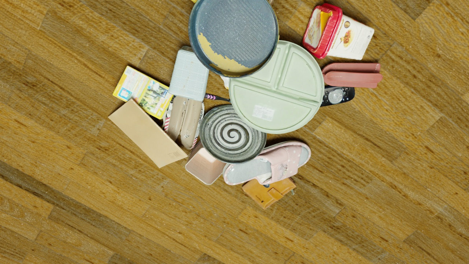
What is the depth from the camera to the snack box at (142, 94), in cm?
88.3
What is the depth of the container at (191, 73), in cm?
84.6
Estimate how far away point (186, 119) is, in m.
0.872
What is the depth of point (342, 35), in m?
0.733
